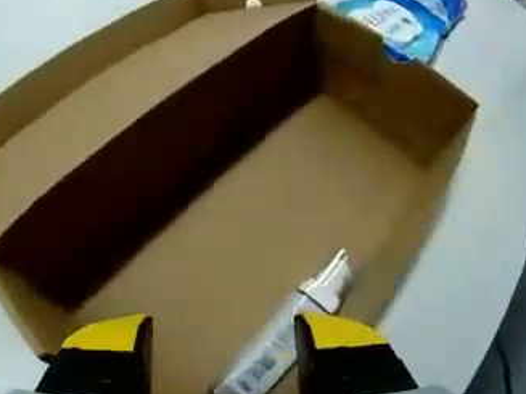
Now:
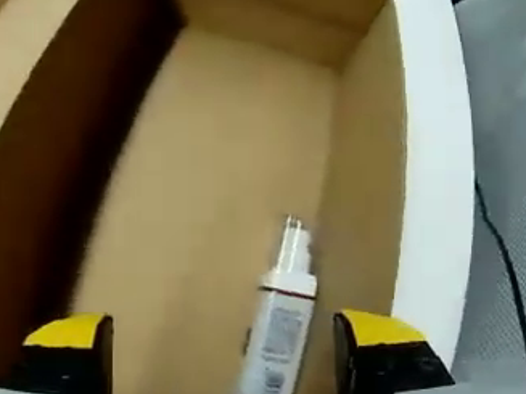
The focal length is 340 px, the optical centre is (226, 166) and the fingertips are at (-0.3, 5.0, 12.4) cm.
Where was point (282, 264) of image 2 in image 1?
[320, 280]
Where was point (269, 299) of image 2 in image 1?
[299, 301]
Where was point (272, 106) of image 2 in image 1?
[362, 177]
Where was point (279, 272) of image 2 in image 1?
[315, 284]
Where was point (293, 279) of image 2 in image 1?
[323, 293]
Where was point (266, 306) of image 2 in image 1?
[294, 304]
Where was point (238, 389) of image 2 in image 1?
[237, 360]
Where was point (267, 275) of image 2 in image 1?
[306, 283]
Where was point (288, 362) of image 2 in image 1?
[284, 350]
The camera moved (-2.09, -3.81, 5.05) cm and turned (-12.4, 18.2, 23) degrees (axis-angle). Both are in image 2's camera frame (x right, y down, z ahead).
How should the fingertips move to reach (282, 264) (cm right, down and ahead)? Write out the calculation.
Match in image 1: (320, 280)
Lens distortion: small
With the camera's turn undone = (320, 280) rotated by (12.4, -18.2, -23) degrees = (230, 180)
Shift in y = 180 - 264 = -84 px
Pixels from centre = 180 - 166 = 14 px
Depth = (focal length * move down - pixels from centre * move ahead) / shift = (340 * (-3.81) - 14 * 5.05) / (-84) = (-1295.4 - 70.7) / (-84) = -1366.1 / (-84) = 16.3 cm
Right of the camera ~ 2.8 cm
Down from the camera ~ 4.9 cm
From the fingertips = (right, down, depth) - fingertips = (2.8, 4.9, 16.3) - (-0.3, 5.0, 12.4) = (3.1, -0.1, 3.9) cm
If I closed now, would that point be between the fingertips? no
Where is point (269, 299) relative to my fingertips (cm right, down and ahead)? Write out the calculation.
Match in image 1: (299, 301)
Lens distortion: significant, but it mostly cancels in the depth
With the camera's turn undone = (299, 301) rotated by (12.4, -18.2, -23) degrees = (220, 205)
Shift in y = 205 - 299 = -94 px
Pixels from centre = 205 - 166 = 39 px
Depth = (focal length * move down - pixels from centre * move ahead) / shift = (340 * (-3.81) - 39 * 5.05) / (-94) = (-1295.4 - 196.95) / (-94) = -1492.35 / (-94) = 15.9 cm
Right of the camera ~ 2.2 cm
Down from the camera ~ 6.7 cm
From the fingertips = (right, down, depth) - fingertips = (2.2, 6.7, 15.9) - (-0.3, 5.0, 12.4) = (2.5, 1.7, 3.5) cm
If I closed now, would that point be between the fingertips? no
